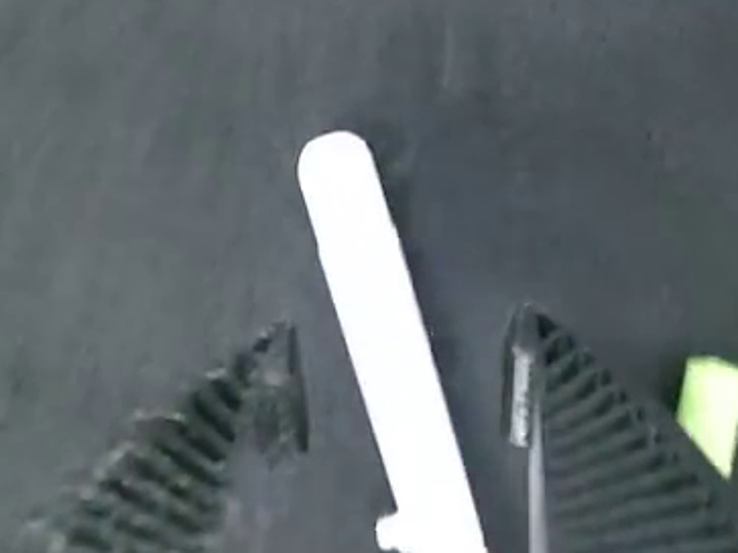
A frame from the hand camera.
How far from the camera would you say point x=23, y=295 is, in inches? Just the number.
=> 5.8
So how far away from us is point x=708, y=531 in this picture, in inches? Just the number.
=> 3.6
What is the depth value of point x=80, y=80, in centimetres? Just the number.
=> 14.1
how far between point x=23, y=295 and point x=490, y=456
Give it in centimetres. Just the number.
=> 8.3
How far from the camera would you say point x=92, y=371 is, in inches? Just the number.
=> 6.0
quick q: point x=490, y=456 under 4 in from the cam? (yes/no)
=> no
